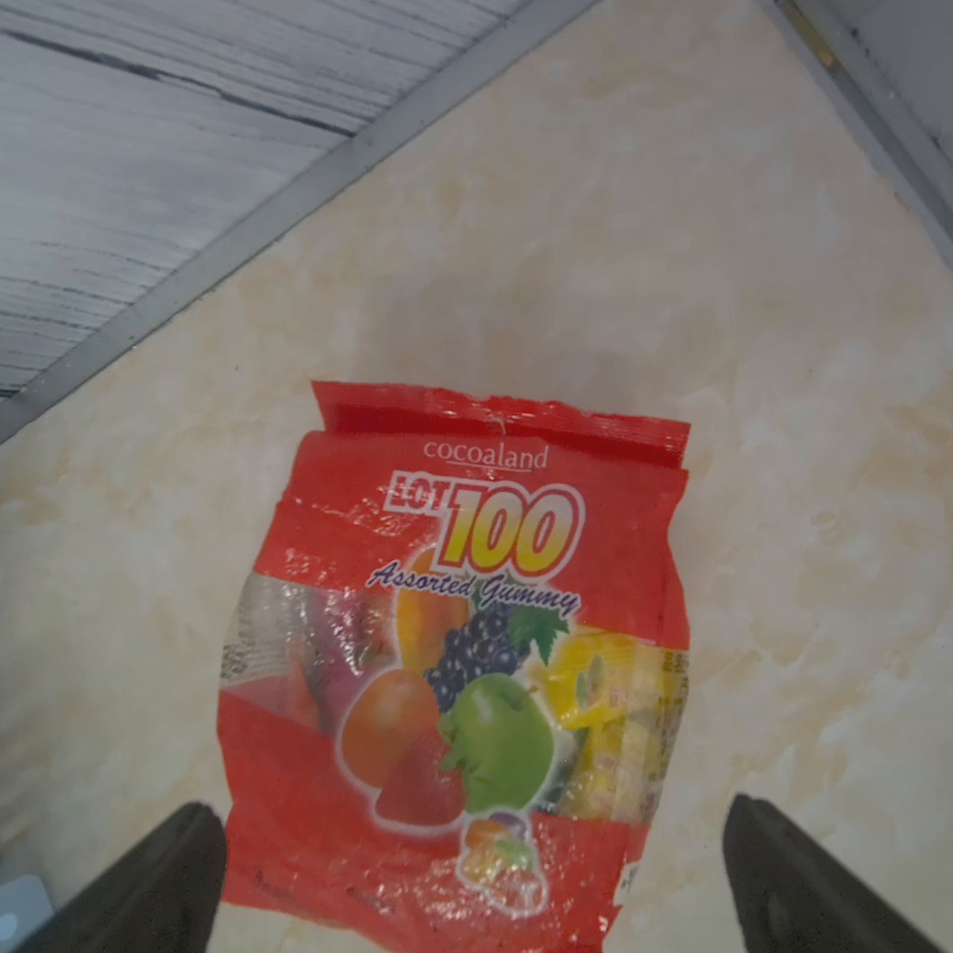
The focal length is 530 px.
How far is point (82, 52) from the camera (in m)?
0.168
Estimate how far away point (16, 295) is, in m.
0.232
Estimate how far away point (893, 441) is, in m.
0.195
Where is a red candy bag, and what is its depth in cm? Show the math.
Position in the image: (452, 700)
Edge pixels: (224, 647), (683, 702)
Size in the image = sqrt((683 - 224)^2 + (702 - 647)^2) = 462 px
True size: about 15.2 cm
Depth = focal length * true size / size in the image = 530 * 15.2 / 462 = 17.4 cm
